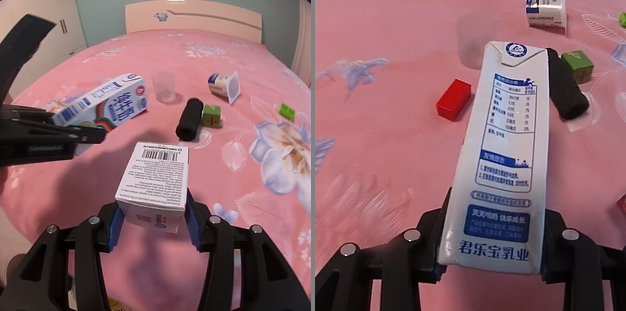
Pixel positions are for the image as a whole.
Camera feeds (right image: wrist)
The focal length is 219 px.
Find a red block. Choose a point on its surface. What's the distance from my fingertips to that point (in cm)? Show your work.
Where the fingertips would meet: pixel (492, 197), depth: about 13.1 cm
Red block: pixel (453, 99), depth: about 21.5 cm
Forward = object depth - fingertip depth = 21.5 - 13.1 = 8.4 cm
Right of the fingertips: about -4.0 cm
Down from the fingertips: about -7.5 cm
Total distance = sqrt(forward^2 + right^2 + down^2) = sqrt(8.4^2 + (-4.0)^2 + (-7.5)^2) = 12.0 cm
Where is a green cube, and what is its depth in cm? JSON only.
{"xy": [579, 65], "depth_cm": 22.7}
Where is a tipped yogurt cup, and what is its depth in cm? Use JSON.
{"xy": [546, 9], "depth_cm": 27.4}
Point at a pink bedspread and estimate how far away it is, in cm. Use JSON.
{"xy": [366, 9], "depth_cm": 35.1}
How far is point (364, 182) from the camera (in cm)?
18.1
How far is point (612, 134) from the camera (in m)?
0.21
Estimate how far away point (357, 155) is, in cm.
19.4
